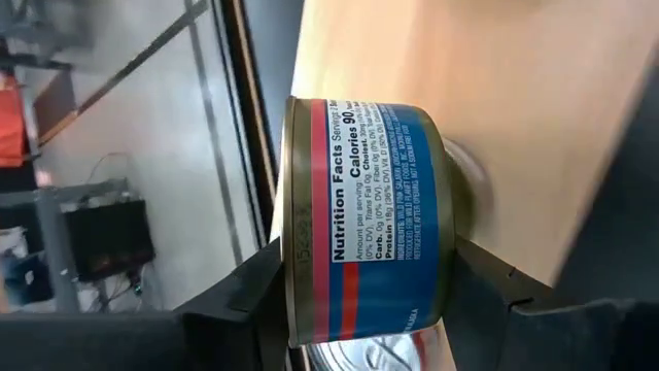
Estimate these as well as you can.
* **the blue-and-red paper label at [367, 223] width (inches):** 1.2
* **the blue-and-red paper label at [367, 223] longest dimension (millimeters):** 64
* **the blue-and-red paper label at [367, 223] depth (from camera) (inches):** 3.2
